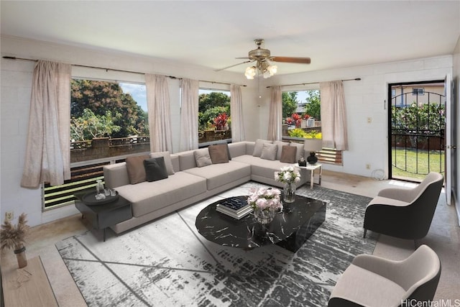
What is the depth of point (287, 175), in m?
3.195
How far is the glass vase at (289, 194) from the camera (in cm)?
330.9
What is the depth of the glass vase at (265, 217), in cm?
262.9
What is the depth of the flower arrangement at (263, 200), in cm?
254.9
